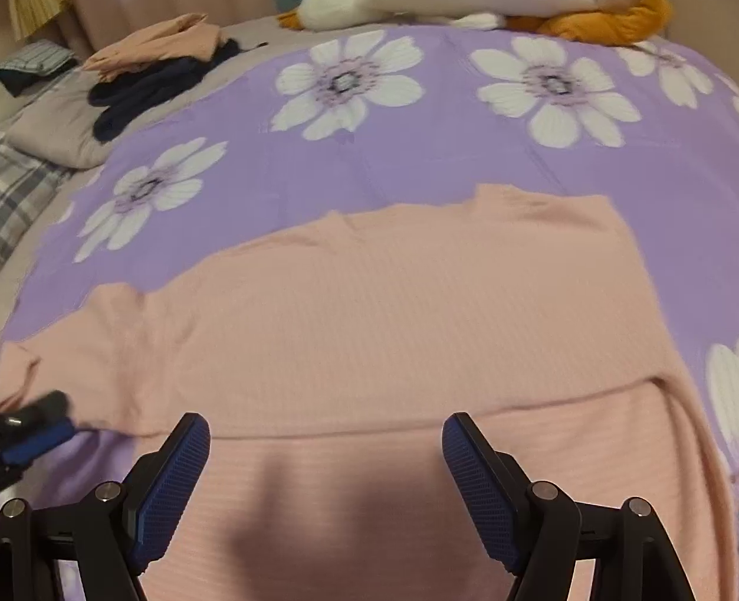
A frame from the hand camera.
The distance separating the purple flowered bedspread at (449, 153) and the surface at (574, 229) is roughly 15.3 cm.
The surface at (633, 378) appears at a camera distance of 16.1 cm.
Between the surface at (471, 577) and the purple flowered bedspread at (449, 153), the nearer to the camera turns out to be the surface at (471, 577).
Straight-line distance, the surface at (19, 250) to the surface at (633, 378): 87.9 cm.
The distance separating the surface at (153, 506) and the surface at (471, 577) is roughly 13.6 cm.
